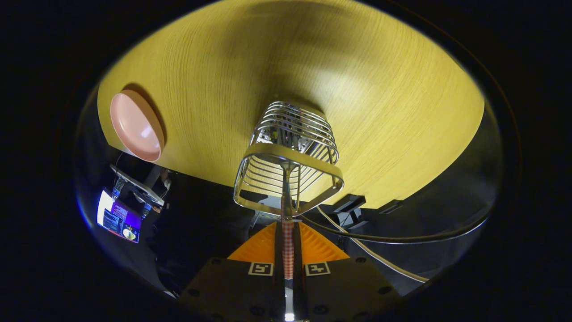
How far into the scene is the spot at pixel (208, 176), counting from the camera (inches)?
12.0 in

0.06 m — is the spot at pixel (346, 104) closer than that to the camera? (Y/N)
N

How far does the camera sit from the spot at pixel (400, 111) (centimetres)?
12.8 cm

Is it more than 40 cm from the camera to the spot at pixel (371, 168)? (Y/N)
N

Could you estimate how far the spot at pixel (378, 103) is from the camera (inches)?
5.1 in

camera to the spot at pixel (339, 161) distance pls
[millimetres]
217 mm

